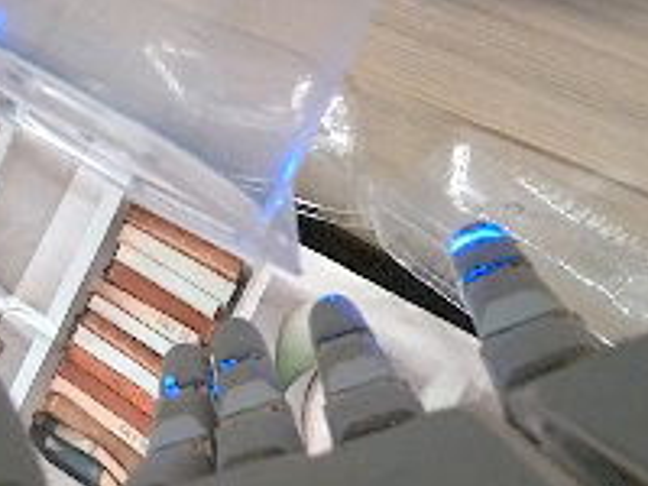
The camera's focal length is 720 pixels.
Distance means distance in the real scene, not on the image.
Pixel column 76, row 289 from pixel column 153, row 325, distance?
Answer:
8.9 centimeters
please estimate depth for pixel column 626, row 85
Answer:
25.4 centimeters
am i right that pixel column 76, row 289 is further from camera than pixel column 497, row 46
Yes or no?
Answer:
yes
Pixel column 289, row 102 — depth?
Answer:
12.8 centimeters
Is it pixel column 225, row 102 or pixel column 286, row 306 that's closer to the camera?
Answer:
pixel column 225, row 102
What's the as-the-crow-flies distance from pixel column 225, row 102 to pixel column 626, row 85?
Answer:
16.4 centimeters
